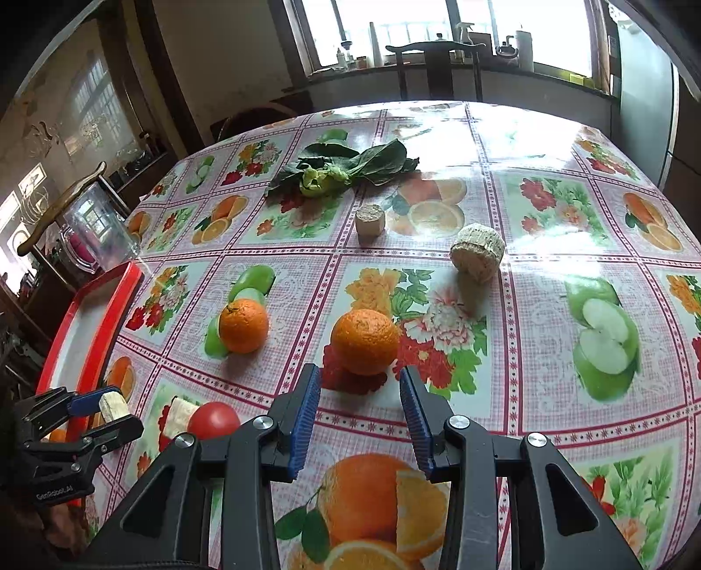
To grab the red tomato at column 215, row 418 from the side while staying clear of the orange at column 363, row 337, approach from its left or right side, camera's view?
Answer:
Left.
To narrow the gap between the red tomato at column 215, row 418 and the orange at column 363, row 337 by nudging only the orange at column 363, row 337, which side of the orange at column 363, row 337 do you touch, left or right, in the camera's view?
Answer:
Right.
